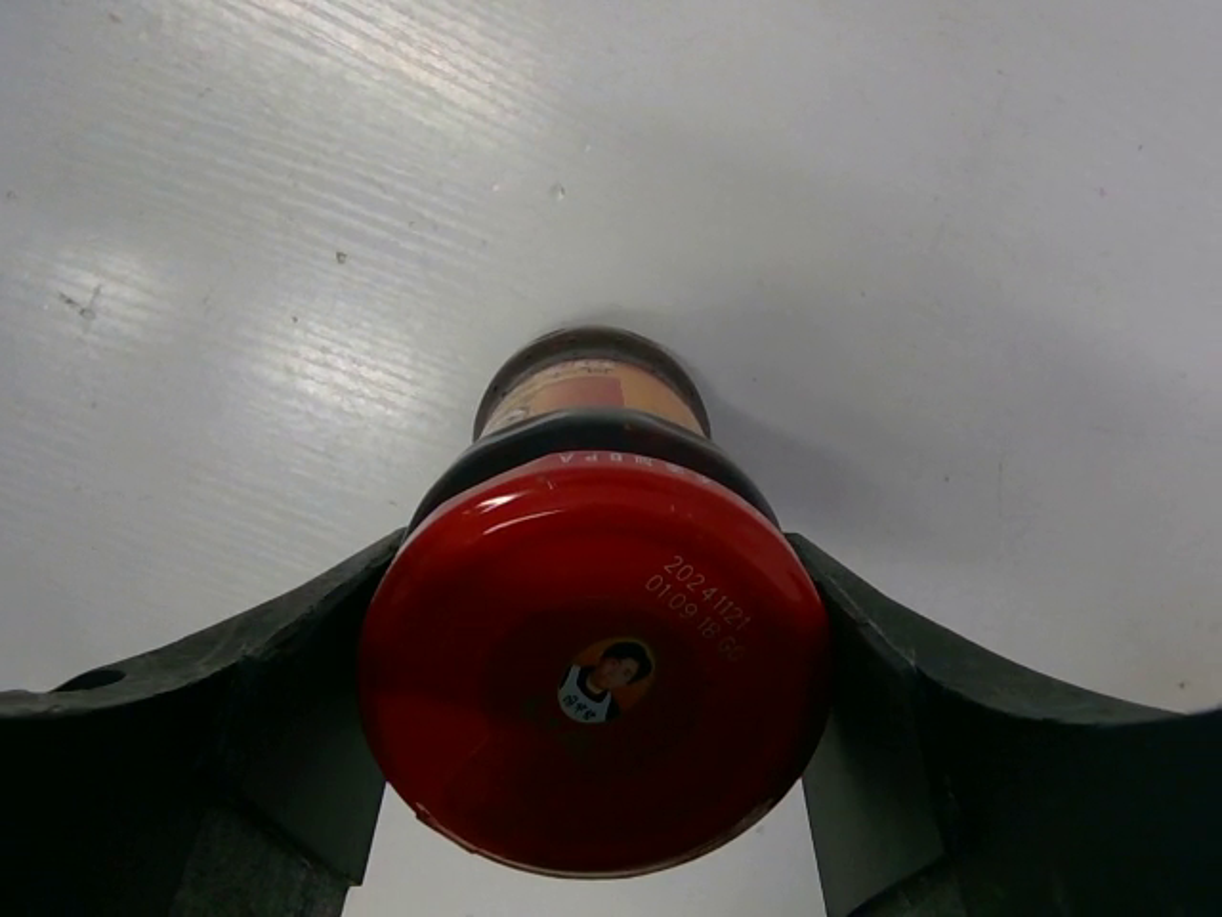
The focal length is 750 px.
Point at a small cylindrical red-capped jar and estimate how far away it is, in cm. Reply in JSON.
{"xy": [596, 669], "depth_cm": 10.0}
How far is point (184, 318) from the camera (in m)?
0.21
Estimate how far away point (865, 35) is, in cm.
19.5
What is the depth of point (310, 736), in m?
0.10
